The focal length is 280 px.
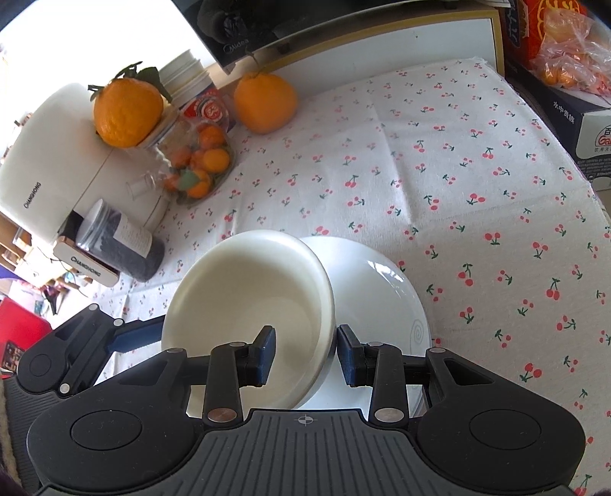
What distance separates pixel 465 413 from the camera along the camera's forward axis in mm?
53

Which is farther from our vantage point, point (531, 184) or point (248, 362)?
point (531, 184)

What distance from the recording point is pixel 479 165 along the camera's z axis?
231 mm

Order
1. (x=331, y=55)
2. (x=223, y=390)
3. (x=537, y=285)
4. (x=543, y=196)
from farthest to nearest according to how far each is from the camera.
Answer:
(x=331, y=55)
(x=543, y=196)
(x=537, y=285)
(x=223, y=390)

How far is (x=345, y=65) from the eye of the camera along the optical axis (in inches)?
15.04

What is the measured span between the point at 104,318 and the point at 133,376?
0.13 meters

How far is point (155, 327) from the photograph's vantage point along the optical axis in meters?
0.16

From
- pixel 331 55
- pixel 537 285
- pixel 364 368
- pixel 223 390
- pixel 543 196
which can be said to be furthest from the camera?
pixel 331 55

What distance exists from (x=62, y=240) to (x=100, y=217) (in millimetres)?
74

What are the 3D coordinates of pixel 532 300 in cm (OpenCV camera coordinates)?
(16.7, 2.7, 16.1)

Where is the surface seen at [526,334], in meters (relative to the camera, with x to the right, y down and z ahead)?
(0.156, 0.050, 0.153)

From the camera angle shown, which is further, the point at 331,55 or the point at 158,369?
the point at 331,55

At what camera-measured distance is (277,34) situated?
0.998 feet

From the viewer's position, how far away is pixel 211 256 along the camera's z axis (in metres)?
0.16

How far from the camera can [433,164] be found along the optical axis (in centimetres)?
25.6

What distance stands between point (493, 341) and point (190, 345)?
200 mm

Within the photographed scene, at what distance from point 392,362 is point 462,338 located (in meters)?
0.13

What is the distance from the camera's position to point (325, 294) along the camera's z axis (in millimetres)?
121

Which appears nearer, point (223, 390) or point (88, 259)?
point (223, 390)

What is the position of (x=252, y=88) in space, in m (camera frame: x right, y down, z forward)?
(-0.076, -0.245, 0.342)

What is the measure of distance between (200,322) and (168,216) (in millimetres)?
321

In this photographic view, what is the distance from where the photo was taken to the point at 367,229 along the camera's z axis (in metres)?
0.25
